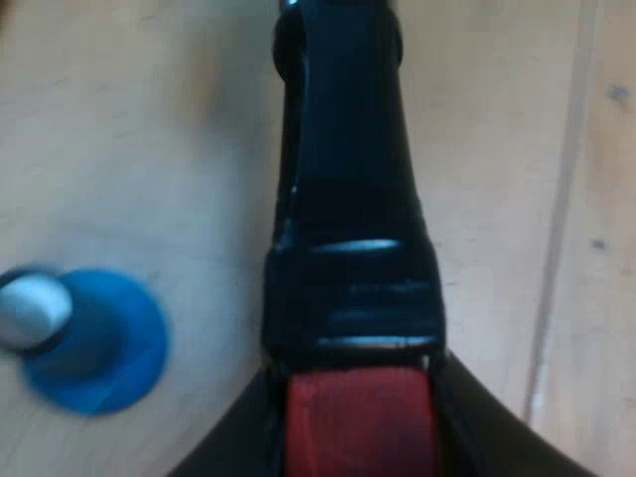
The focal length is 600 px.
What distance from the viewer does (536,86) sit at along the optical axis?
263 mm

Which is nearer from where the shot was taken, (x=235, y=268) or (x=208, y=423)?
(x=208, y=423)

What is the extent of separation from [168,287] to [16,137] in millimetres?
84

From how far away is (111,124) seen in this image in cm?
23.9

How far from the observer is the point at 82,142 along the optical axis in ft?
0.773

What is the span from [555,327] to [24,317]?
185 mm

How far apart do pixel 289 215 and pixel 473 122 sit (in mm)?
182

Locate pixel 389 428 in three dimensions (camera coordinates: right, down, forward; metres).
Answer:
(0.009, 0.024, 0.084)

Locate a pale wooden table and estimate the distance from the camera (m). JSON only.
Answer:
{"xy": [129, 129], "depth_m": 0.239}

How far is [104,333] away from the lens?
7.47 inches

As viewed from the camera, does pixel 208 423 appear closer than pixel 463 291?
Yes

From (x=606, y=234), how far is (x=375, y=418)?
19.9 cm

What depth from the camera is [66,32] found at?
0.247 m

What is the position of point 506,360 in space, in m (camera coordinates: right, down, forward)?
(0.069, 0.041, 0.231)

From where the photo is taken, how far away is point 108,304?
201 mm

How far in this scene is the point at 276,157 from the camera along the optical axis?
0.795ft

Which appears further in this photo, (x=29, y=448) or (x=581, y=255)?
(x=581, y=255)

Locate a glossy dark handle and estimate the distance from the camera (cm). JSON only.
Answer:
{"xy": [348, 199], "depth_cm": 9.5}

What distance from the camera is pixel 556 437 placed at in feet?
0.739
